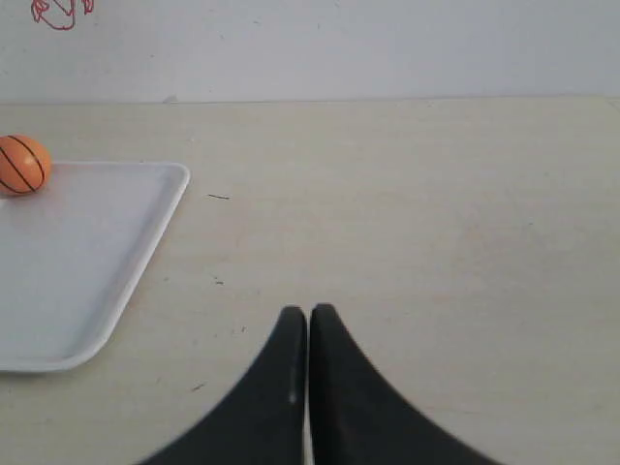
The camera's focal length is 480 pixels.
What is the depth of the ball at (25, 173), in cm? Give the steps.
Actual span: about 5.1 cm
Opposite edges: (25, 137), (25, 194)
Apparent span = 194 - 137 = 57 px
Distance = focal length * actual span / apparent span = 480 * 5.1 / 57 = 42.9 cm
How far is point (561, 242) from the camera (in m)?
0.36
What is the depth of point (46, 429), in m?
0.26
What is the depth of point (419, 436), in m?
0.07
